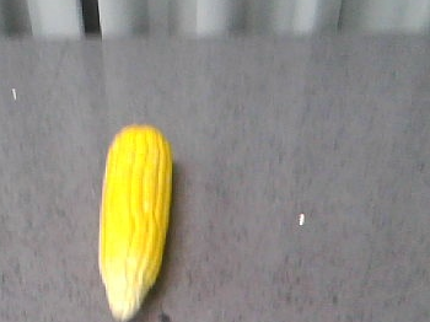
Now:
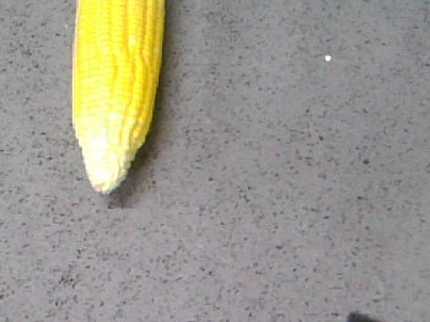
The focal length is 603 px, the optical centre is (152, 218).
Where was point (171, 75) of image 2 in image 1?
[176, 231]
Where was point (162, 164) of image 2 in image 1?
[169, 299]
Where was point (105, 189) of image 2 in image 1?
[123, 318]
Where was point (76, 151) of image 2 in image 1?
[100, 288]
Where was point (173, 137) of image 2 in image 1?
[178, 278]
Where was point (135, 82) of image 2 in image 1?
[149, 235]
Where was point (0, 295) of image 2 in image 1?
out of view
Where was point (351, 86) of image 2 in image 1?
[321, 241]
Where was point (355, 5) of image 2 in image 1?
[322, 180]
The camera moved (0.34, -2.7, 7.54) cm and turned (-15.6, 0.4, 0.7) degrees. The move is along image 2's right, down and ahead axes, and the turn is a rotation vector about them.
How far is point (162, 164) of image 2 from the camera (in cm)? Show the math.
Same point in image 1: (169, 299)
Lens distortion: small
With the camera's turn undone = (169, 299) rotated by (15.6, -0.4, -0.7) degrees = (165, 134)
Shift in y = 134 - 164 = -30 px
Pixels from centre = 134 - 218 = -84 px
Depth = (focal length * move down - pixels from centre * move ahead) / shift = (603 * (-2.7) - (-84) * 7.54) / (-30) = (-1628.1 - (-633.36)) / (-30) = -994.74 / (-30) = 33.2 cm
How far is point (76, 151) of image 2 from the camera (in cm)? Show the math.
Same point in image 1: (100, 288)
Lens distortion: small
With the camera's turn undone = (100, 288) rotated by (15.6, -0.4, -0.7) degrees = (95, 123)
Shift in y = 123 - 151 = -28 px
Pixels from centre = 123 - 218 = -95 px
Depth = (focal length * move down - pixels from centre * move ahead) / shift = (603 * (-2.7) - (-95) * 7.54) / (-28) = (-1628.1 - (-716.3)) / (-28) = -911.8 / (-28) = 32.6 cm
